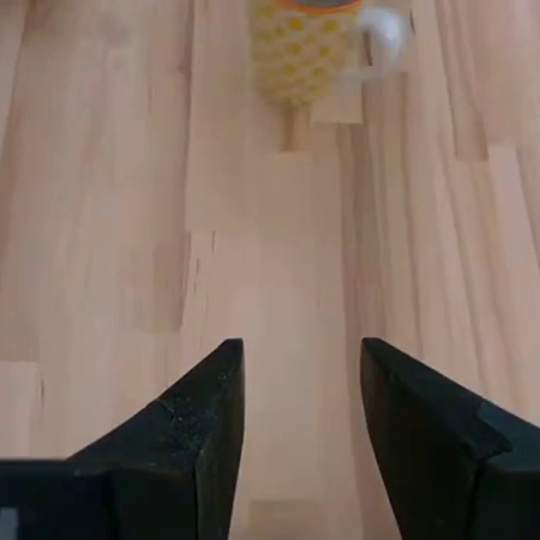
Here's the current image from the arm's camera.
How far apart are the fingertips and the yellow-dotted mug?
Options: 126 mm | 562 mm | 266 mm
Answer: 266 mm
